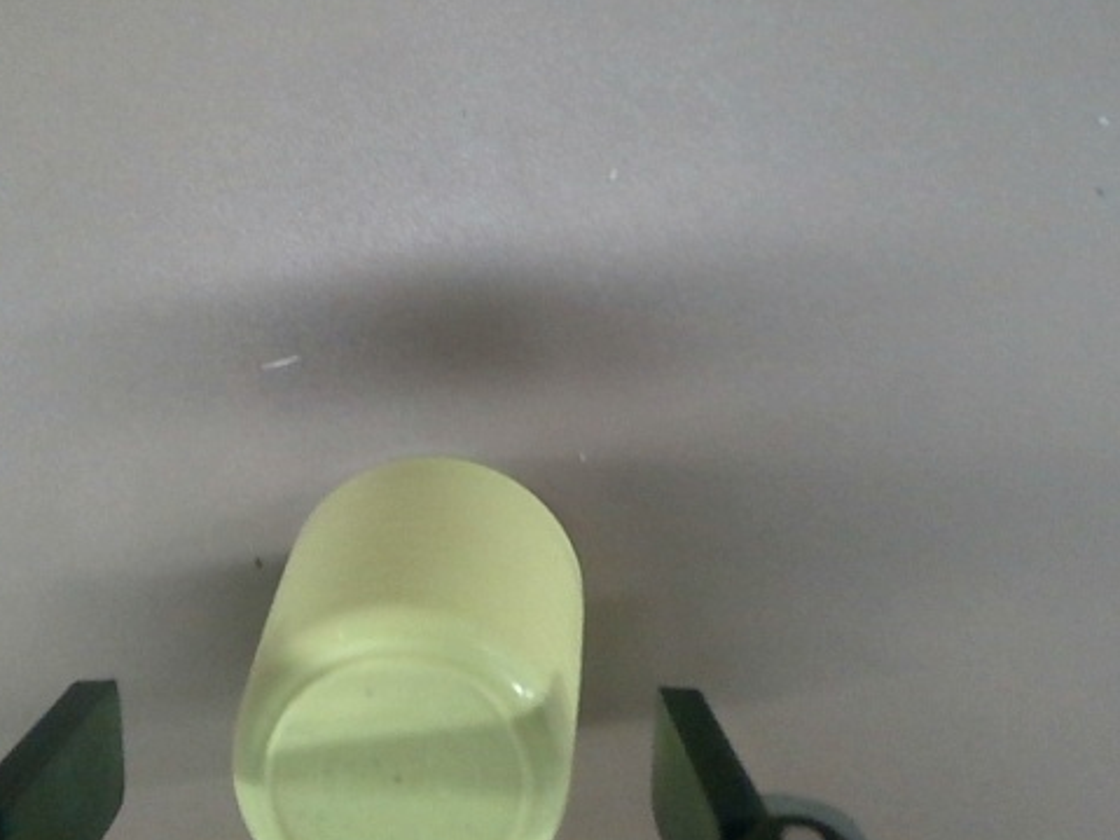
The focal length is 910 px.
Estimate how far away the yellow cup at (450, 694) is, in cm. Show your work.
Actual size ≈ 5.6 cm
Edges: (251, 673), (577, 709)
Size in pixels = √((577 - 251)² + (709 - 673)²) = 328 px
Distance = focal length × actual size / size in pixels = 910 × 5.6 / 328 = 15.5 cm
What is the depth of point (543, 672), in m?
0.15
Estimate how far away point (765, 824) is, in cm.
10.9
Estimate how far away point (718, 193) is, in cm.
21.9
